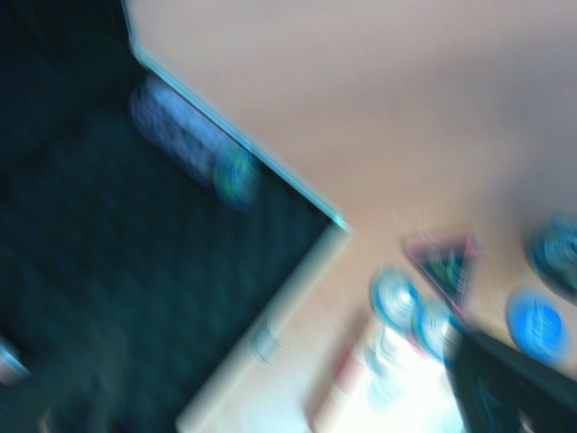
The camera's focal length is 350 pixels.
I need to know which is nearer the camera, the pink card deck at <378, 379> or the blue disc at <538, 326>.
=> The pink card deck.
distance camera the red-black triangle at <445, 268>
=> 11.4 in.
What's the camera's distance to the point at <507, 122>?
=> 13.3 in.
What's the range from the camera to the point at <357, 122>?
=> 12.4 in.
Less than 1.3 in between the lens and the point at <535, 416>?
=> Nope.
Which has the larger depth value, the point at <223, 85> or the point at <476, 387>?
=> The point at <223, 85>.
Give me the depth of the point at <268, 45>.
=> 12.6 in.
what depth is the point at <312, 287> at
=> 10.8 in.
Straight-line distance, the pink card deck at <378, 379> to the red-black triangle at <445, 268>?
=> 4.2 in.
